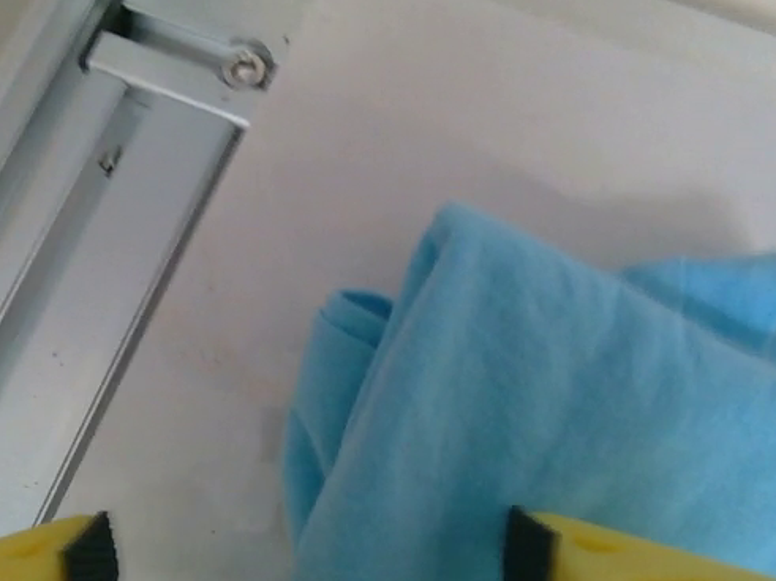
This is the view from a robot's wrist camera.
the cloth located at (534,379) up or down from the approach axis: up
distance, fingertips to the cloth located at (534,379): 4.3 centimetres
